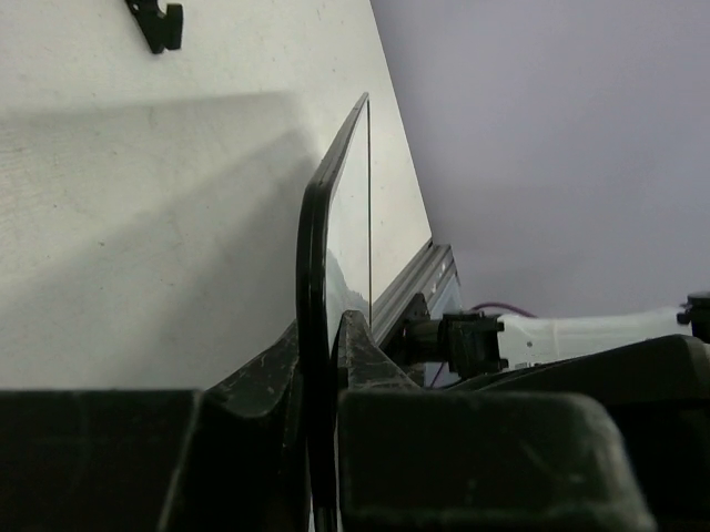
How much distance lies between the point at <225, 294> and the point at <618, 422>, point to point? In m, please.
0.293 m
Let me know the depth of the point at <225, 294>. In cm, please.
36.7 cm
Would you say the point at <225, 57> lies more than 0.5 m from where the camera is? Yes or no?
no
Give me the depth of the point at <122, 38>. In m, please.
0.308 m
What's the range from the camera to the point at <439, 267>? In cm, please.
80.3 cm
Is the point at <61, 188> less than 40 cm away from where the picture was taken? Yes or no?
yes
